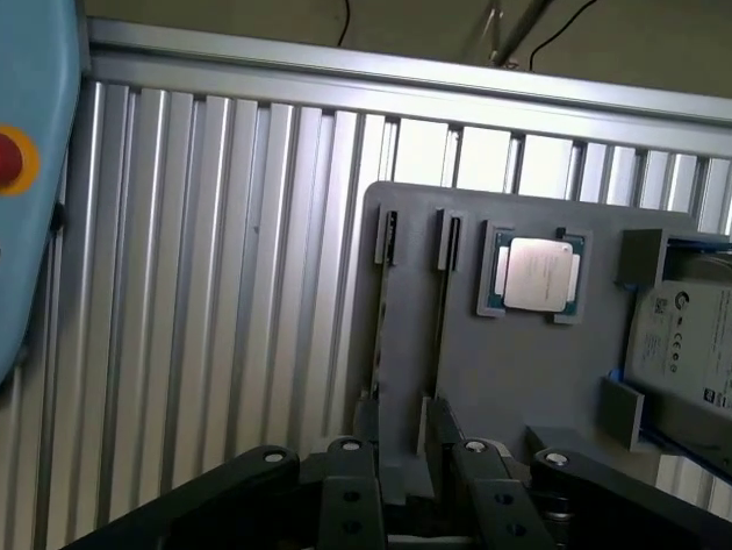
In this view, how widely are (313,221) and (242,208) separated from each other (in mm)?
45

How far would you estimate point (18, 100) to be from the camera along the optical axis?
238 millimetres

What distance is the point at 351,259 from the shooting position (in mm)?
289

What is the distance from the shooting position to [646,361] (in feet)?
0.86

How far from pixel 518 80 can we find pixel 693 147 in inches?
4.72

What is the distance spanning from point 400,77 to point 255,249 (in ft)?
0.46

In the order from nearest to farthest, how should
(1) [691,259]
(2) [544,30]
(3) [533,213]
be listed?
(1) [691,259] → (3) [533,213] → (2) [544,30]

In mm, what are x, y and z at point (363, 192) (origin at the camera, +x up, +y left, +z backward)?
(52, 2, -287)

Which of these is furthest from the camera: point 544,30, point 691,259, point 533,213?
point 544,30

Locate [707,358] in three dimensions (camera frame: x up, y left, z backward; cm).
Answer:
(-4.1, -16.5, -21.9)

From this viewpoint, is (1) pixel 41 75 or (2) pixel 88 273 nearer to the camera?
(1) pixel 41 75

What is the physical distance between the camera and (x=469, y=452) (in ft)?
0.35

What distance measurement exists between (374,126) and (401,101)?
23mm

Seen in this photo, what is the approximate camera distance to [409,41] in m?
1.10

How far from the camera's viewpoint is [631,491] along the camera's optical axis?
8.7 centimetres

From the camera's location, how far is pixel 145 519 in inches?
3.06

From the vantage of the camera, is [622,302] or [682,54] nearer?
[622,302]

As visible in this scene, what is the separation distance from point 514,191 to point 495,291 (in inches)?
2.66

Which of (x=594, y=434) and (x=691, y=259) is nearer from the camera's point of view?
(x=691, y=259)

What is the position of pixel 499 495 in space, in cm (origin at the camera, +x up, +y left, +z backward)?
(-4.1, -2.5, -8.4)

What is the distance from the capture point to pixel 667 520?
0.08 meters

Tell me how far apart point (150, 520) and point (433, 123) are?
262mm

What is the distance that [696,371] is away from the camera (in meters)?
0.23
